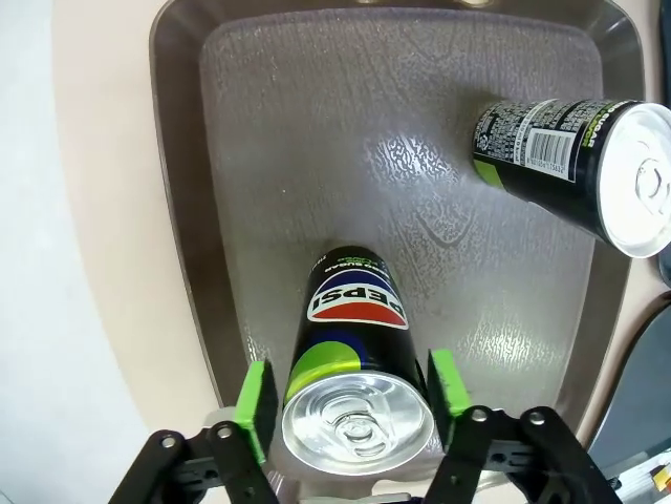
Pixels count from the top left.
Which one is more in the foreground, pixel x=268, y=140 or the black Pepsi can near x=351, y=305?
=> Out of pixel x=268, y=140 and the black Pepsi can near x=351, y=305, closest to the camera is the black Pepsi can near x=351, y=305.
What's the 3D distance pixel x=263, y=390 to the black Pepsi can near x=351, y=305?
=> The real-world distance between pixel x=263, y=390 and the black Pepsi can near x=351, y=305 is approximately 1.9 inches.
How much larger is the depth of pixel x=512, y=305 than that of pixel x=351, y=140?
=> The depth of pixel x=512, y=305 exceeds that of pixel x=351, y=140 by 1.6 inches.
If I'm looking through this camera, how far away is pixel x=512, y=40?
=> Relative to the camera, pixel x=512, y=40 sits at a depth of 7.0 inches.
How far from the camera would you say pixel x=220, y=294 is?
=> By my estimate, pixel x=220, y=294 is 8.8 inches from the camera.
